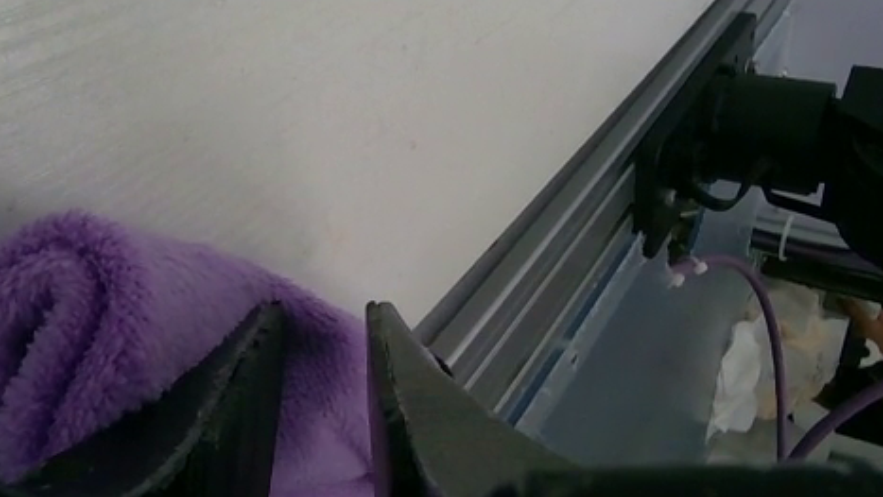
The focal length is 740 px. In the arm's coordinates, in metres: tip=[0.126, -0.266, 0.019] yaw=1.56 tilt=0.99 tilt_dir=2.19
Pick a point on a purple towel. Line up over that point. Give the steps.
Purple towel: at (84, 314)
Where the gripper would land: (314, 307)
Gap right in the image ≈ -0.050 m
Gap up in the image ≈ 0.018 m
Image right, in the arm's axes = (cos(yaw), sin(yaw)) = (cos(1.56), sin(1.56)) = (0.011, 1.000)
Image up, in the arm's axes = (-sin(yaw), cos(yaw)) = (-1.000, 0.011)
Move = gap right × image right + gap up × image up = -0.050 × (0.011, 1.000) + 0.018 × (-1.000, 0.011) = (-0.019, -0.050) m
New position = tip + move = (0.126, -0.266) + (-0.019, -0.050) = (0.107, -0.316) m
Length of the move = √((-0.019)² + (-0.050)²) = 0.053 m
Lined up to begin with (within 0.02 m)? 0.053 ≥ 0.02, so no
